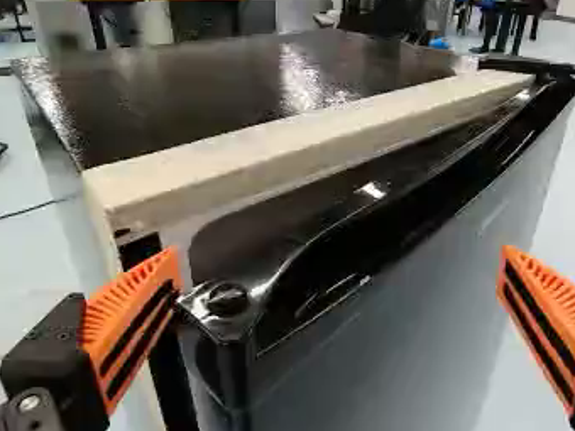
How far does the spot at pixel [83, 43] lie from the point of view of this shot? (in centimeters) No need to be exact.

296 cm

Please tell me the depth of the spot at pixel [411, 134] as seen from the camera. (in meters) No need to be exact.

0.29 m

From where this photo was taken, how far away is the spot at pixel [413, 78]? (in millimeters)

363 mm

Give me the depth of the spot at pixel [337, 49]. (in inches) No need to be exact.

19 in

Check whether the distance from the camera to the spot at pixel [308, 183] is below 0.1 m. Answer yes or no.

No

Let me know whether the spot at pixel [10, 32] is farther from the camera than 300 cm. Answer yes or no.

Yes

